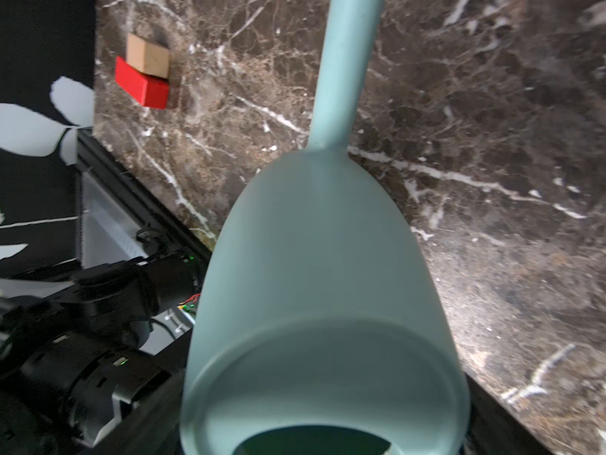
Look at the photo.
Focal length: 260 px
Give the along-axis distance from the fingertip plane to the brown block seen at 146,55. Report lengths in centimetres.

26.4cm.

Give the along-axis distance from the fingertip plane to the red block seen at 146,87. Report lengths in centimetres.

26.3cm.

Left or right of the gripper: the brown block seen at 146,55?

Left.

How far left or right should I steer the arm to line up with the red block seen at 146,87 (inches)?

Left: 7.7in.

